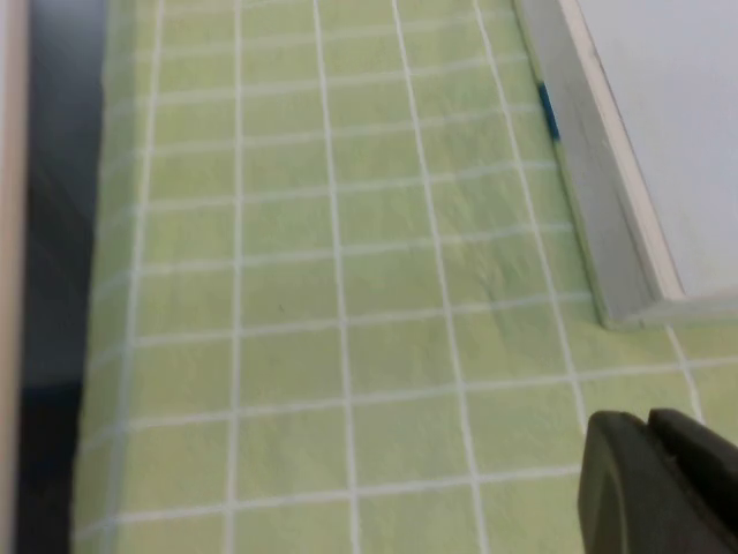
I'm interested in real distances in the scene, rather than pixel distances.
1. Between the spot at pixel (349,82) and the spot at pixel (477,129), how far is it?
0.083 meters.
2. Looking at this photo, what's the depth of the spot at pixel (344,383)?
0.325 meters.
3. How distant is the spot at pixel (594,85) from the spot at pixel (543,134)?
0.037 meters.
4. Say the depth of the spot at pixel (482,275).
0.355 meters.
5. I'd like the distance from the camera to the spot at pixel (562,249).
0.362 meters.
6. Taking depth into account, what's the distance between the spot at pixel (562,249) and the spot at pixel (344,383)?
0.135 meters.
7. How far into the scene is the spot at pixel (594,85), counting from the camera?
0.389 meters.
